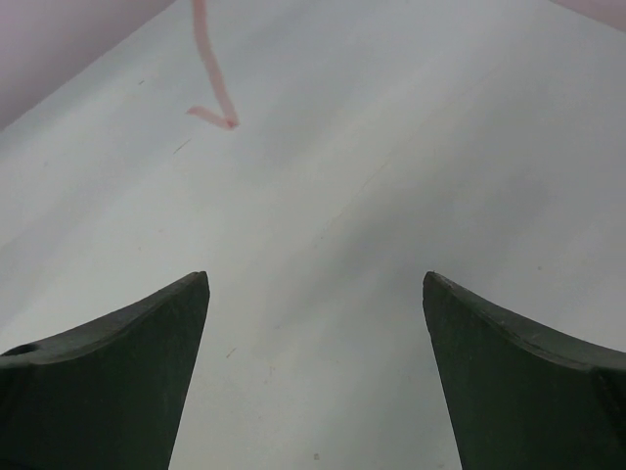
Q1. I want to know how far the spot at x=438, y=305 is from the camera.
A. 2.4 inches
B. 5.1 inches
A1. B.

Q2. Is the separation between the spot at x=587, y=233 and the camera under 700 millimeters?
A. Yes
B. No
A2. A.

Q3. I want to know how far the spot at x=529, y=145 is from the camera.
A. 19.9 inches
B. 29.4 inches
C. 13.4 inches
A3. C.

